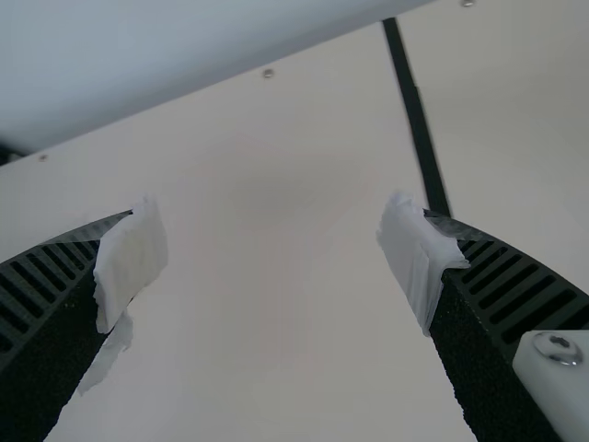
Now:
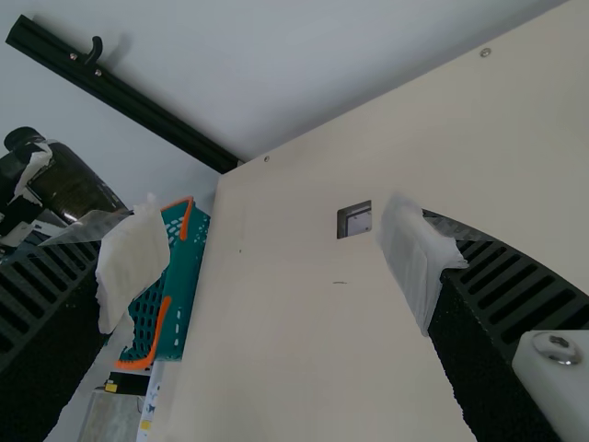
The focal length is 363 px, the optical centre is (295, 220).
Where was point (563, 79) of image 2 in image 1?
[325, 120]
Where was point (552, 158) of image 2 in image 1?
[310, 201]
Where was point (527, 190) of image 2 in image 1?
[288, 231]
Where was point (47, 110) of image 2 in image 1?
out of view
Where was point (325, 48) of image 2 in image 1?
[98, 38]
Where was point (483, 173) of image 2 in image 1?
[254, 208]
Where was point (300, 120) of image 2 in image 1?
[85, 114]
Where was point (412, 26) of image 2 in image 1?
[198, 31]
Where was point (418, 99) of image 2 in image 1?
[204, 115]
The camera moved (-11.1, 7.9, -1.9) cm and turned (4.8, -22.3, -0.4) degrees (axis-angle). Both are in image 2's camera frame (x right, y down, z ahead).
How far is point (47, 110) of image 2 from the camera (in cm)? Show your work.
Match in image 1: out of view, so can't triangulate
Depth by eye: about 78.9 cm
